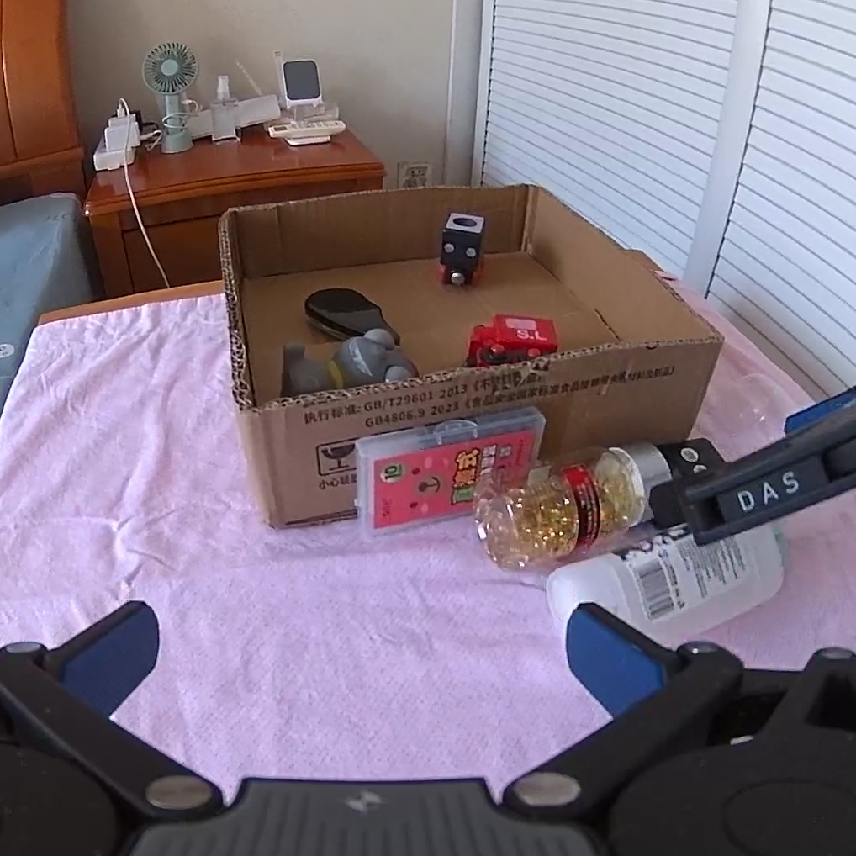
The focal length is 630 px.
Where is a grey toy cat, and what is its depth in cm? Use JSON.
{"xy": [372, 358], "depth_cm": 30.9}
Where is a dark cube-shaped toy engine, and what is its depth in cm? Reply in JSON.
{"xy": [461, 241], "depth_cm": 41.6}
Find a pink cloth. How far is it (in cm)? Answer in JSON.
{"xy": [330, 651], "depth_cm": 25.5}
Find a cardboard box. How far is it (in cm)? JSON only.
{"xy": [629, 374], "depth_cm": 28.6}
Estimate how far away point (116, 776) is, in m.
0.062
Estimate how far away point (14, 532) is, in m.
0.297
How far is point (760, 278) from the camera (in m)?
0.595
